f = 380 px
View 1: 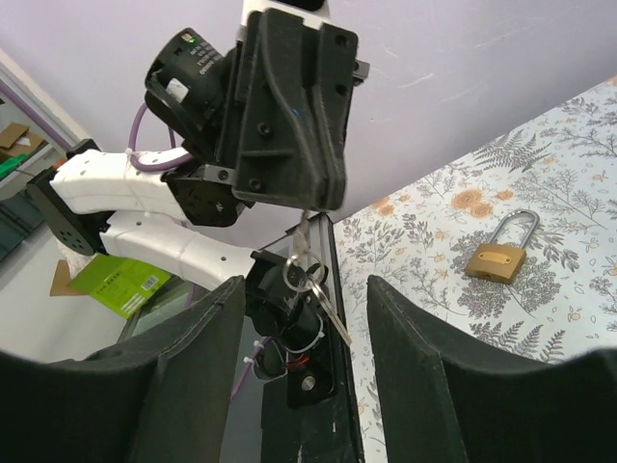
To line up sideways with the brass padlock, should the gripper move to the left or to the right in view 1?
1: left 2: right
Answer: 2: right
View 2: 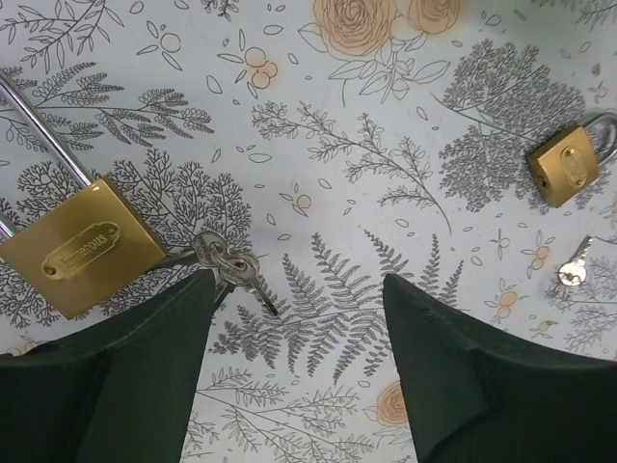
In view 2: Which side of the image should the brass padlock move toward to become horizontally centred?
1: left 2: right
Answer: 1: left
